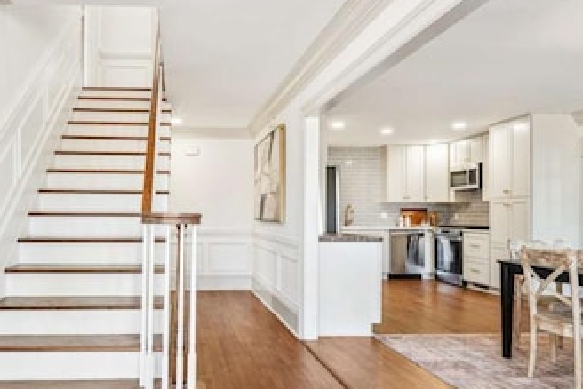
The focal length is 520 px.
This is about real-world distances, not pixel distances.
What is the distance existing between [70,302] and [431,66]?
377 cm

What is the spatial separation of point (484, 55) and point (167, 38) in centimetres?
267

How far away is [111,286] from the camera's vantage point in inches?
120

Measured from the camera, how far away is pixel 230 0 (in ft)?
10.5

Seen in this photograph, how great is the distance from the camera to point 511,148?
7709mm

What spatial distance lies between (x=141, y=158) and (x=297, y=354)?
6.96ft

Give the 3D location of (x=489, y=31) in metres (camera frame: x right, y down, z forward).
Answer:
(1.36, -1.15, 4.21)

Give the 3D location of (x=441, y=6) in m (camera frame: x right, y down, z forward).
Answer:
(0.61, -0.80, 2.50)

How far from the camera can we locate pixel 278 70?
475 cm

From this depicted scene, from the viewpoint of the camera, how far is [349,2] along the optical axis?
3.32 m

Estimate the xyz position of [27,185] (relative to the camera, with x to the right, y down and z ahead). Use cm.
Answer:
(-187, -7, 340)

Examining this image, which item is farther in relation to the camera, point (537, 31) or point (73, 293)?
point (537, 31)

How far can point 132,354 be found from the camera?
2.58 metres

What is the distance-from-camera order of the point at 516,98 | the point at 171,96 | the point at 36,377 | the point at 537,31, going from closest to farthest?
the point at 36,377
the point at 537,31
the point at 171,96
the point at 516,98

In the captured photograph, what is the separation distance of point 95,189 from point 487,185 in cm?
603

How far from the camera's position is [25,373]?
2441mm

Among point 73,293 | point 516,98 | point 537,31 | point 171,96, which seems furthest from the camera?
point 516,98

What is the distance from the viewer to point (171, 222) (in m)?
2.45

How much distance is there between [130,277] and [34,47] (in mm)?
2001

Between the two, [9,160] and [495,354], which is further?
[495,354]

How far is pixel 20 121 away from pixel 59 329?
1.49 metres

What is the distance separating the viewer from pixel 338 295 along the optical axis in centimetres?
485

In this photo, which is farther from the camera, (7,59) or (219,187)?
(219,187)
